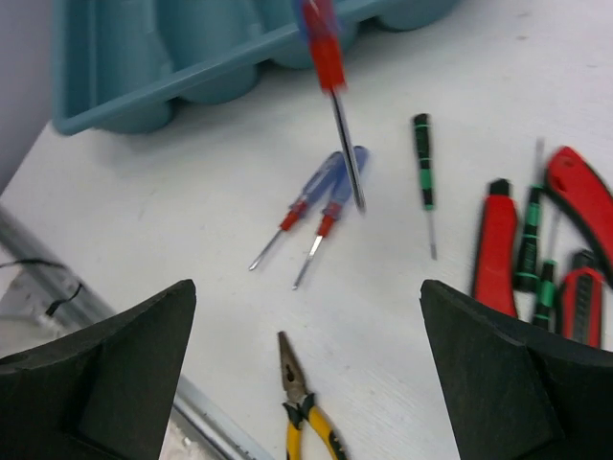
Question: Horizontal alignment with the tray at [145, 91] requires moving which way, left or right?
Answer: left

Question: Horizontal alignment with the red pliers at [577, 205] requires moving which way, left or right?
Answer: right

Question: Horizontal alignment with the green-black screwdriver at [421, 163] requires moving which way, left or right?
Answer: right

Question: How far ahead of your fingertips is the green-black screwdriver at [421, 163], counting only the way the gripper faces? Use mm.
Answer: 214 mm

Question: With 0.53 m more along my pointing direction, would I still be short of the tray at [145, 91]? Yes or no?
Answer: no

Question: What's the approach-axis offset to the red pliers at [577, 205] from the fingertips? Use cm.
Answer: 14.1 cm

